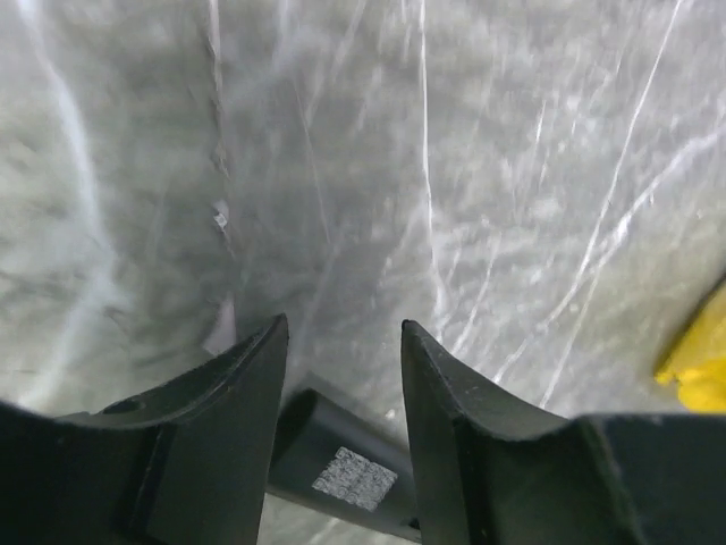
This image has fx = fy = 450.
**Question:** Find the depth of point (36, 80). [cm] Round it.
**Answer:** 10 cm

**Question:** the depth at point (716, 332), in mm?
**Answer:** 329 mm

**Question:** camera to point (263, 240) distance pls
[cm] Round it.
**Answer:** 14 cm

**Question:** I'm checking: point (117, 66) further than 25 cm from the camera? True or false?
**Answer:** false

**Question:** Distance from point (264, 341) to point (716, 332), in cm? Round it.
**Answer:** 36 cm

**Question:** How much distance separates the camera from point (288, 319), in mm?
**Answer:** 155 mm

